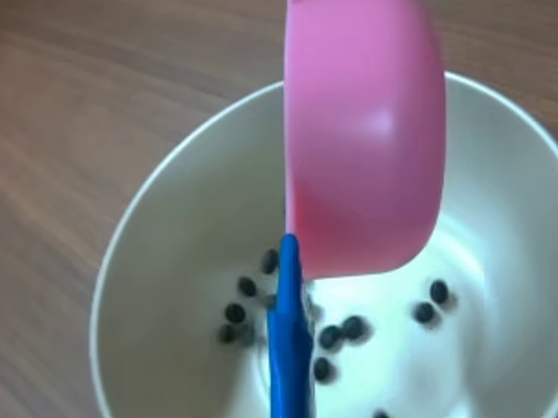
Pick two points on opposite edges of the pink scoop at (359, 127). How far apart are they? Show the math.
True span ≈ 3.3 cm
Opposite edges: (286, 127), (444, 127)
Span in the image = 444 − 286 = 158 px
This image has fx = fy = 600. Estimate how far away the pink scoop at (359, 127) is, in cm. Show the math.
Distance = focal length × true span / span in the image = 600 × 3.3 / 158 = 12.5 cm
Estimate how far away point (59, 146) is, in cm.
43.3
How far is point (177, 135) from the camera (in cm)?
39.2
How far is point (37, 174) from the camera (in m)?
0.428
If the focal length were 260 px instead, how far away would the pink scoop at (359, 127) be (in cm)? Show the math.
Distance = focal length × true span / span in the image = 260 × 3.3 / 158 = 5.4 cm
